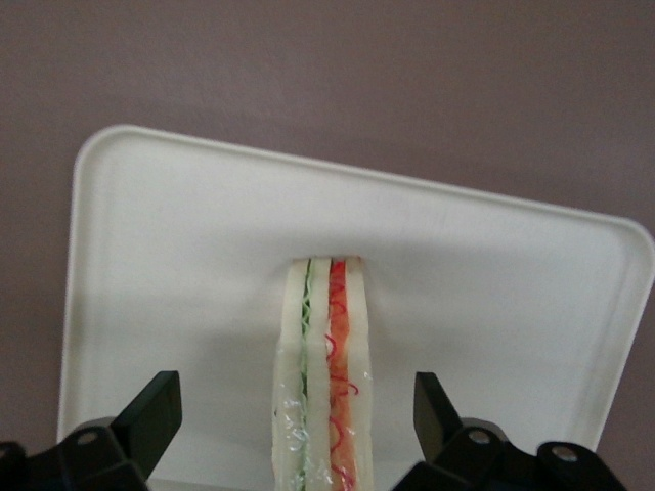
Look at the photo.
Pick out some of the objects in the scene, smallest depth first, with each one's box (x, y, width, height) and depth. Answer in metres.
wrapped sandwich: [272, 258, 101, 233]; 0.181 m
white tray: [58, 126, 597, 364]; 0.275 m

